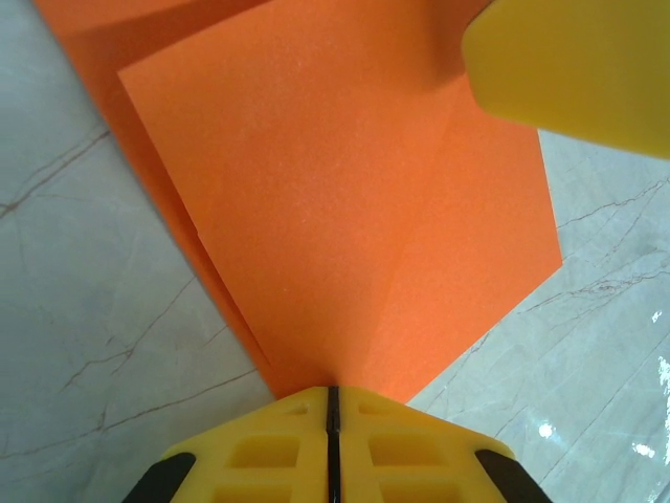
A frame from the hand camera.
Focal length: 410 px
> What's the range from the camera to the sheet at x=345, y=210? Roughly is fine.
9 cm
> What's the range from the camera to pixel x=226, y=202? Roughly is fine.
7 cm
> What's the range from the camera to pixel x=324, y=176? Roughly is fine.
8 cm
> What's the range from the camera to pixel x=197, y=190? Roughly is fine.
7 cm
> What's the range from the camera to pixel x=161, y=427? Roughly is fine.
8 cm
